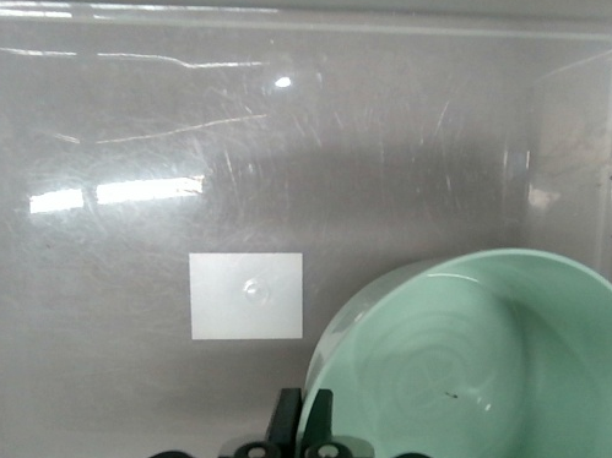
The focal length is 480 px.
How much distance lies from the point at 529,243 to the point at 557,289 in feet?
0.131

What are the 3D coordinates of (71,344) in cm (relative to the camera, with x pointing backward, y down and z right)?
(-19.6, 4.7, -9.5)

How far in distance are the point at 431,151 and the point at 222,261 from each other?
0.095 m

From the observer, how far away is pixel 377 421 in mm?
192

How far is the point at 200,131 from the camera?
189 mm

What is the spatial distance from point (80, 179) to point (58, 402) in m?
0.092

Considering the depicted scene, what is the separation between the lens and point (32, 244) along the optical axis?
0.631ft

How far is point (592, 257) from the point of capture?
0.195 metres

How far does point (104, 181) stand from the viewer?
0.625ft

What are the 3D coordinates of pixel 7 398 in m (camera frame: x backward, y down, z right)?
(-0.197, 0.070, -0.122)

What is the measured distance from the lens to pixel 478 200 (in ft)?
0.632

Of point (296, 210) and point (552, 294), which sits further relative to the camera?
point (296, 210)

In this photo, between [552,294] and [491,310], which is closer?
[552,294]

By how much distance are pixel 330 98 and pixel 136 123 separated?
0.075 meters

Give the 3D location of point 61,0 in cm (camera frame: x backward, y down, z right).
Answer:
(-18.3, -8.4, -8.9)

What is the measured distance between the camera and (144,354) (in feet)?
0.644

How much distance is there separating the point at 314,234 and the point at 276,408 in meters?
0.073

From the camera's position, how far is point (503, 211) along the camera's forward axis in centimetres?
19.3

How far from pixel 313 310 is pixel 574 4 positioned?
0.153 meters

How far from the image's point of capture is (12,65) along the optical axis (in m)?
0.187
